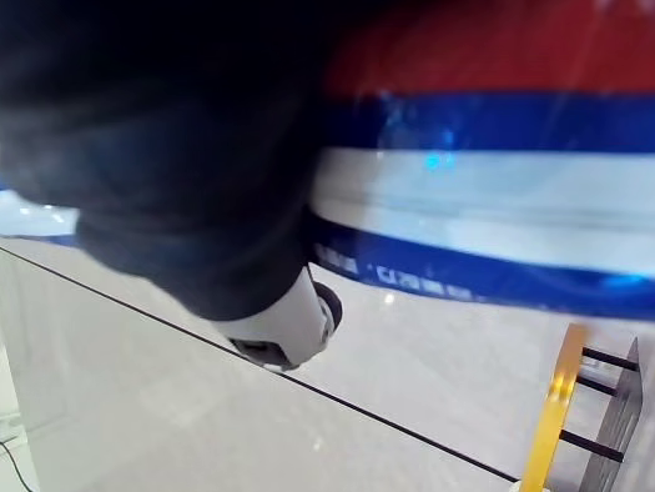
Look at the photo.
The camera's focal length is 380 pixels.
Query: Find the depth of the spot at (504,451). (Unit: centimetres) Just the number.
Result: 34.7
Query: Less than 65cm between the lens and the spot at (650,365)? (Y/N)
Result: Y
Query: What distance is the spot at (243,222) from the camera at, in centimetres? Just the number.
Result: 6.4
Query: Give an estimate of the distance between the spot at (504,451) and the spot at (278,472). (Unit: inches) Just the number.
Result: 12.7
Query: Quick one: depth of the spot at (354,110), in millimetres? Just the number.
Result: 63
